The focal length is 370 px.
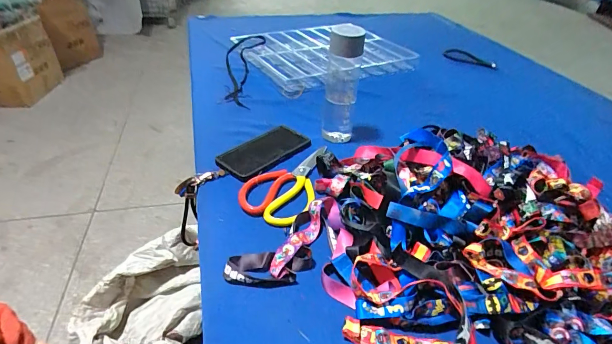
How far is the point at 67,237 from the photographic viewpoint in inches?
55.99

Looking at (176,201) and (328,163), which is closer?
(328,163)

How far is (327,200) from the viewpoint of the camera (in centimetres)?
51.9

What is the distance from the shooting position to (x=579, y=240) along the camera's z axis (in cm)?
44.6

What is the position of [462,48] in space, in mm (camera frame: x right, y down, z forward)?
(496, -390, 1158)

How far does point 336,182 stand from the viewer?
0.543 metres

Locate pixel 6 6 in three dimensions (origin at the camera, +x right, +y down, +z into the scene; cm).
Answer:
(-151.0, -83.3, 184.3)

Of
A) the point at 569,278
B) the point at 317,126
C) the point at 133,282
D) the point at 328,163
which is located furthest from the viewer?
the point at 133,282

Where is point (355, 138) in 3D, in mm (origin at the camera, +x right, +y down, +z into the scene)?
(95, -64, 707)

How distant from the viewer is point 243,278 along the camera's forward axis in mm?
421

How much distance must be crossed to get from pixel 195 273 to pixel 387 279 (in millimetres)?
655

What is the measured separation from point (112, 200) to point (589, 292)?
169.2cm

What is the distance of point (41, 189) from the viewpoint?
1700mm

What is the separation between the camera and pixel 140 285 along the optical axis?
0.940 meters

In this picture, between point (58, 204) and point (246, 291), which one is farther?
point (58, 204)

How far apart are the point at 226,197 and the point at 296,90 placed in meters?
0.438

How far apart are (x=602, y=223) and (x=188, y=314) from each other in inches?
31.83

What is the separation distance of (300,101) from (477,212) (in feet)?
1.630

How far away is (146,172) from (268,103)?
51.86 inches

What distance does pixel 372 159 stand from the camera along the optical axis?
58.3 cm

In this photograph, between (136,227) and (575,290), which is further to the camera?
(136,227)

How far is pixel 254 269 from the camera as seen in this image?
1.443 ft

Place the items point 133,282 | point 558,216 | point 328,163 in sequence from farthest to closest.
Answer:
point 133,282 > point 328,163 > point 558,216
